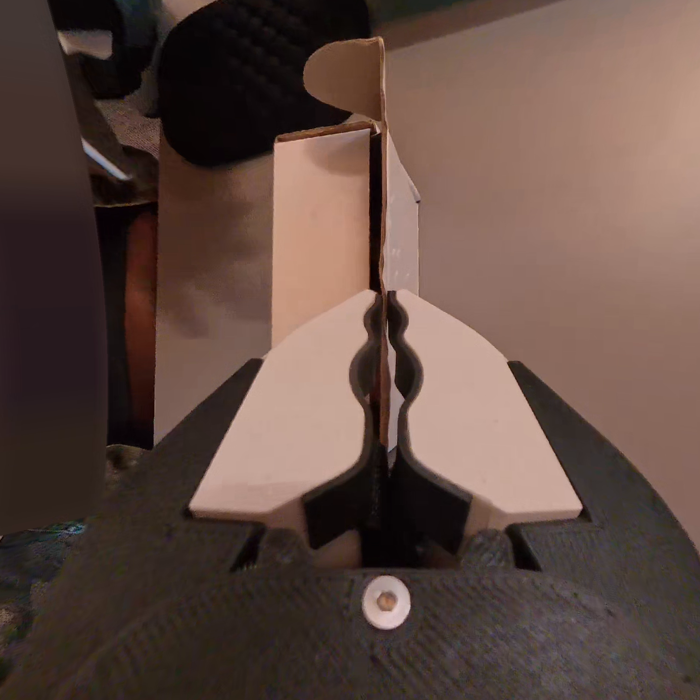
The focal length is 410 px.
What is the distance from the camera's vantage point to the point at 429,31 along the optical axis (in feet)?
0.879

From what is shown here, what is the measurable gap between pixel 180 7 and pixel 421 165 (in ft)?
0.893

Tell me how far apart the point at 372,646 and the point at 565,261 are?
248 mm

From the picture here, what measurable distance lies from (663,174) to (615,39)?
0.091m

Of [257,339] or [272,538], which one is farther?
[257,339]

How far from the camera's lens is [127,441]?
439 mm

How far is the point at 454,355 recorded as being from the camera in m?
0.096

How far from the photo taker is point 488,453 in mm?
73

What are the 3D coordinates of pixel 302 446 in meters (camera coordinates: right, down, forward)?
(-0.008, 0.017, 0.077)

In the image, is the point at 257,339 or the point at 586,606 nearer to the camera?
the point at 586,606

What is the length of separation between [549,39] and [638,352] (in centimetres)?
20.6

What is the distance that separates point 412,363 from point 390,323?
29 millimetres

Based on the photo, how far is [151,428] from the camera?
440 millimetres

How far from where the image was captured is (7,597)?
322mm

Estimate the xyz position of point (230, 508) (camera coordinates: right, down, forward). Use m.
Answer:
(-0.018, 0.025, 0.068)

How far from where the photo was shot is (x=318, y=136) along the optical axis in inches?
7.37

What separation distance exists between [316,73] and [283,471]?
0.598 feet

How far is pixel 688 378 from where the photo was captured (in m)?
0.216

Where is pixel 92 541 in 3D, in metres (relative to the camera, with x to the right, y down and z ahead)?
(-0.037, 0.027, 0.066)

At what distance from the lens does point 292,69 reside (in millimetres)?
289
